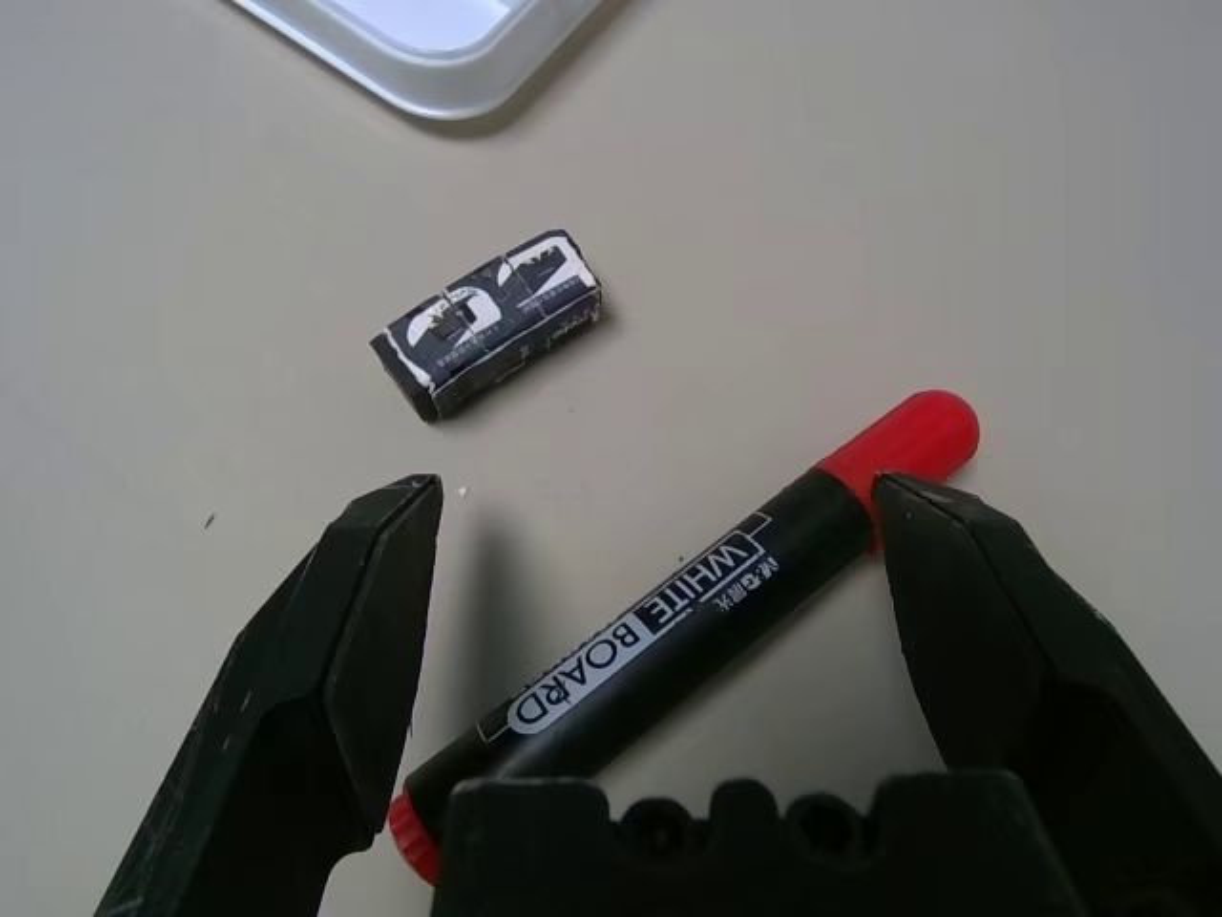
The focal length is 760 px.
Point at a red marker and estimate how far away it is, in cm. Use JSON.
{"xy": [592, 705], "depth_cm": 12.3}
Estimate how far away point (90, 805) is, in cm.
12.3
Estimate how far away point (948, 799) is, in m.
0.060
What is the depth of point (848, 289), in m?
0.154
